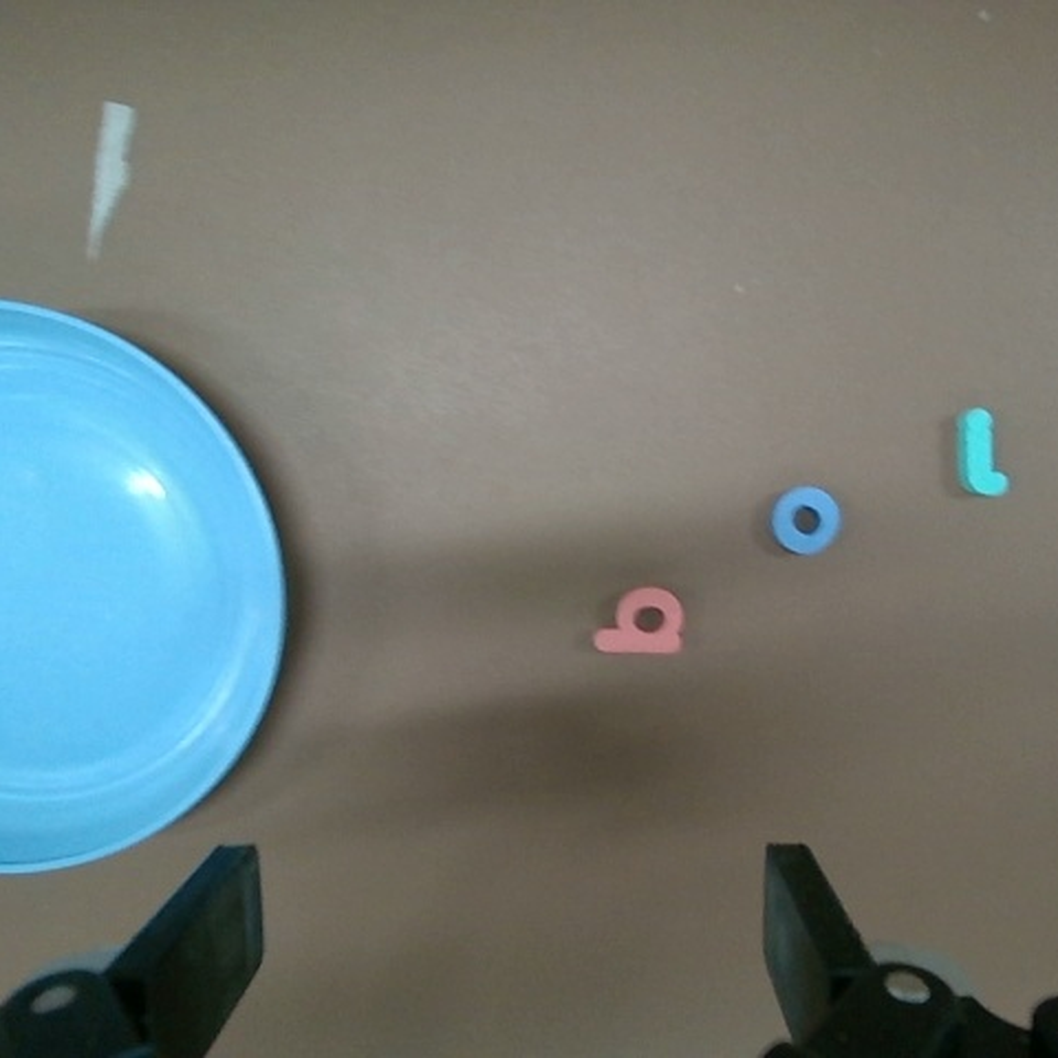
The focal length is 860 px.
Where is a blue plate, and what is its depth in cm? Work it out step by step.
Location: (69, 563)
Edges: (70, 318), (70, 865)
Apparent size = 865 − 318 = 547 px
Physical size ≈ 19.0 cm
Depth = focal length × physical size ÷ apparent size = 860 × 19.0 ÷ 547 = 29.9 cm
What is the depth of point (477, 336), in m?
0.313
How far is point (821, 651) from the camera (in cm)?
33.2
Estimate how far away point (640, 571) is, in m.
0.325
